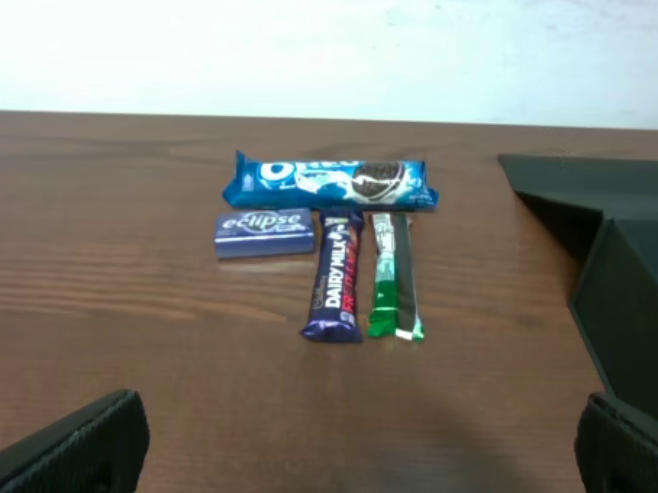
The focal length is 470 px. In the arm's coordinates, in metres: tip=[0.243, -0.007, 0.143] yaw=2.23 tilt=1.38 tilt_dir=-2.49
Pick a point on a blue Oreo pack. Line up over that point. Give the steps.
Blue Oreo pack: pixel (360, 184)
Where the gripper would land: below the image
Gap right in the image ~ 0.005 m
Gap up in the image ~ 0.306 m
Image right, in the arm's axes = (cos(yaw), sin(yaw)) = (cos(2.23), sin(2.23)) = (-0.612, 0.790)
Image up, in the arm's axes = (-sin(yaw), cos(yaw)) = (-0.790, -0.612)
Move = gap right * image right + gap up * image up = 0.005 * (-0.612, 0.790) + 0.306 * (-0.790, -0.612) = (-0.245, -0.183) m
Goal = tip + move = (0.243, -0.007) + (-0.245, -0.183) = (-0.002, -0.190) m
Length of the move = sqrt((-0.245)**2 + (-0.183)**2) = 0.306 m
Lined up to begin with (within 0.02 m)? 0.306 >= 0.02, so no
